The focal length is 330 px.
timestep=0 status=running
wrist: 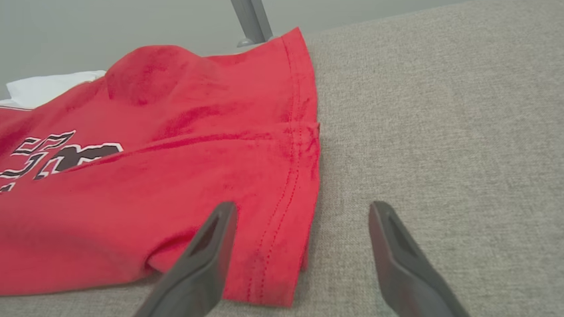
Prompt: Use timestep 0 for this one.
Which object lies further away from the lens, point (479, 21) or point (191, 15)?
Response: That would be point (191, 15).

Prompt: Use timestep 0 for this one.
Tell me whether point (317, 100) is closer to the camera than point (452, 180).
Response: nope

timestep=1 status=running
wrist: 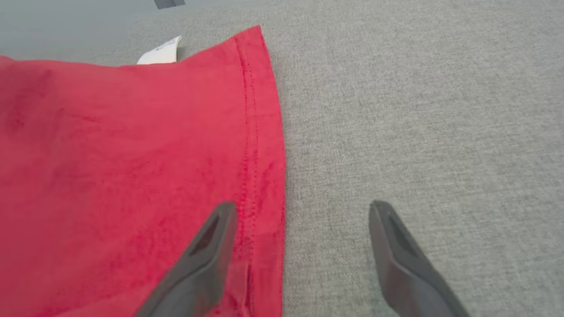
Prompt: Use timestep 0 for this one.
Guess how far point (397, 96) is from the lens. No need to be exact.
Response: Roughly 20cm.

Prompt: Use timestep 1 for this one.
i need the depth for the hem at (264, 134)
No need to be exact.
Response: The depth is 16cm.

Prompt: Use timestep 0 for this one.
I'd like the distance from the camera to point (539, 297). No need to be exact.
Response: Maybe 11cm.

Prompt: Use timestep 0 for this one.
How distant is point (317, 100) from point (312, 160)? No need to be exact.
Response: That's roughly 7cm.

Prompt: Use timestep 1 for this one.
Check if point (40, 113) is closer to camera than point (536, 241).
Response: nope

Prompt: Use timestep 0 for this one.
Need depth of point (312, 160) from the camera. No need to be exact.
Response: 17cm or so.

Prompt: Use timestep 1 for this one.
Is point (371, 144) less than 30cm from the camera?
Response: yep

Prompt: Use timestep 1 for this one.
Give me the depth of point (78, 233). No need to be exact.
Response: I'd estimate 13cm.

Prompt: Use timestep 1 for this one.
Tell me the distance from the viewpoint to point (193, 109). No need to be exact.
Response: I'd estimate 17cm.

